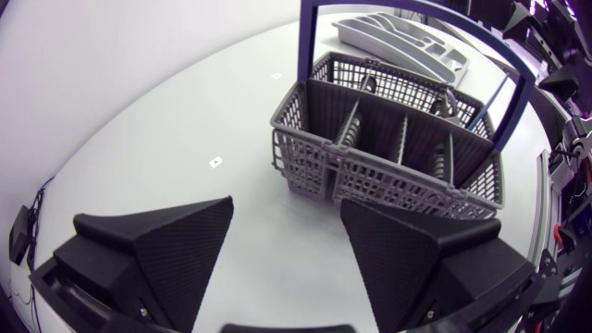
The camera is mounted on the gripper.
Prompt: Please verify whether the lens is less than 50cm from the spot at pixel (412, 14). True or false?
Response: False

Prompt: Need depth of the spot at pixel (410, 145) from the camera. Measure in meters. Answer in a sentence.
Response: From the viewpoint of this photo, the spot at pixel (410, 145) is 0.199m away.

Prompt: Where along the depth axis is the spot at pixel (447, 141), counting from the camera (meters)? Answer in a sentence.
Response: The spot at pixel (447, 141) has a depth from the camera of 0.163m.

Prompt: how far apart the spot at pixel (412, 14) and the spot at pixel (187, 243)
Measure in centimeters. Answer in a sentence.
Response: distance from the spot at pixel (412, 14) to the spot at pixel (187, 243) is roughly 161.9cm

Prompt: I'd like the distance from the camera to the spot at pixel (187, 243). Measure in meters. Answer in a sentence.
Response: From where the picture was taken, the spot at pixel (187, 243) is about 0.062m away.

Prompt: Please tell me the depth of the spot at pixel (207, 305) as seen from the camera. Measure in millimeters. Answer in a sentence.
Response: Seen from the camera, the spot at pixel (207, 305) lies at a depth of 178mm.

